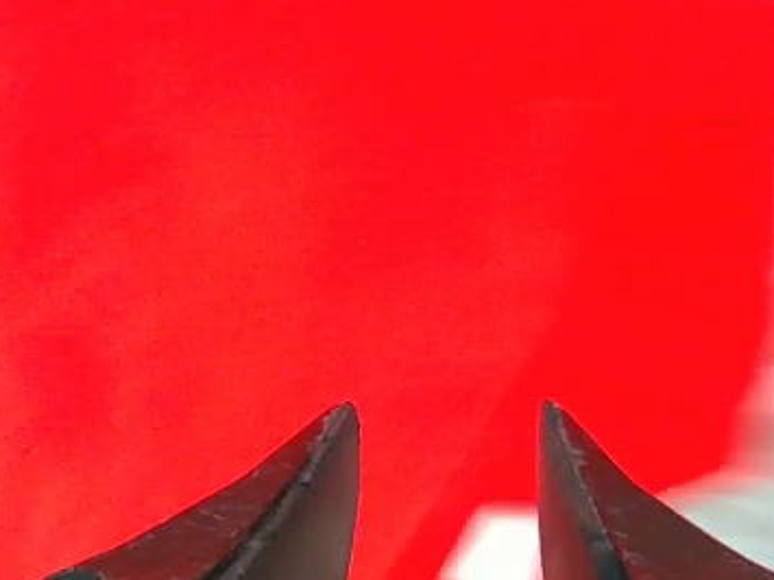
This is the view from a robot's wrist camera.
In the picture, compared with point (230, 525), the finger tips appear higher.
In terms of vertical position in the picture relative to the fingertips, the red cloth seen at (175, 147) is further up.
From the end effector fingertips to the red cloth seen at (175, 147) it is 0.163 metres.
